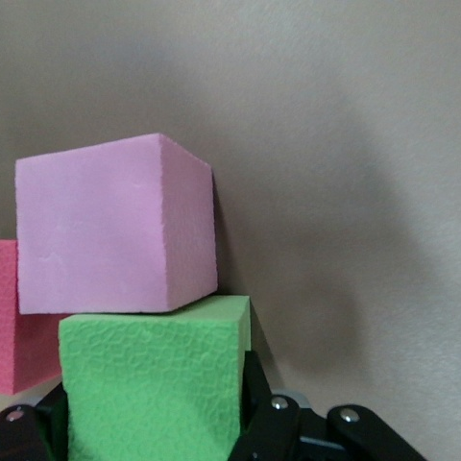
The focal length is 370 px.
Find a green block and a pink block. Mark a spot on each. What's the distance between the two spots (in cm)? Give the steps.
Green block: at (153, 381), depth: about 11.5 cm
Pink block: at (117, 218), depth: about 12.1 cm
Difference across the image: about 5.2 cm
Depth difference = 12.1 - 11.5 = 0.6 cm
Total distance = sqrt(difference across the image^2 + depth difference^2) = sqrt(5.2^2 + 0.6^2) = 5.2 cm
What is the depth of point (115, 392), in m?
0.117
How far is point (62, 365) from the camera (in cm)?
12.0
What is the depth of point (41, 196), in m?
0.129
